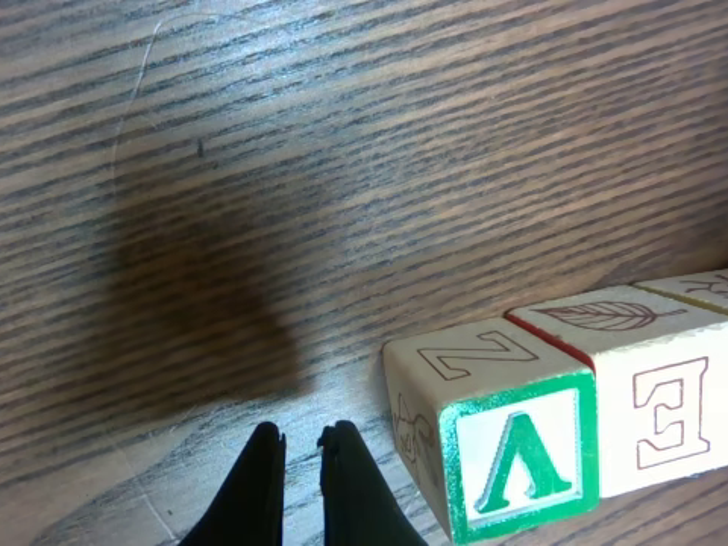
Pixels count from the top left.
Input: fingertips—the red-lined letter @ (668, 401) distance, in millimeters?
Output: 69 mm
